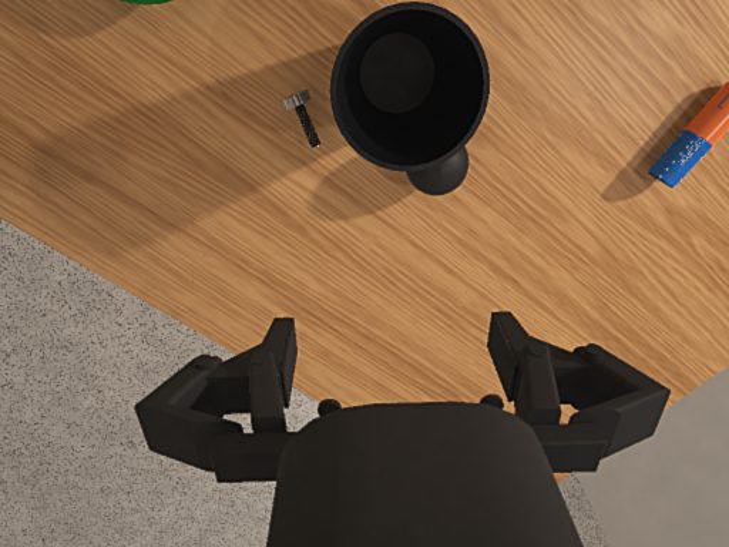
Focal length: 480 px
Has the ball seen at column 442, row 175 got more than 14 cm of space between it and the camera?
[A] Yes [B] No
A
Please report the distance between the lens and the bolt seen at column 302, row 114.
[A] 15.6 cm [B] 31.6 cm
B
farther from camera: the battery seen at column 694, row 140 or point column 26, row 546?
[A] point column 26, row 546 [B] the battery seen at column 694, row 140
A
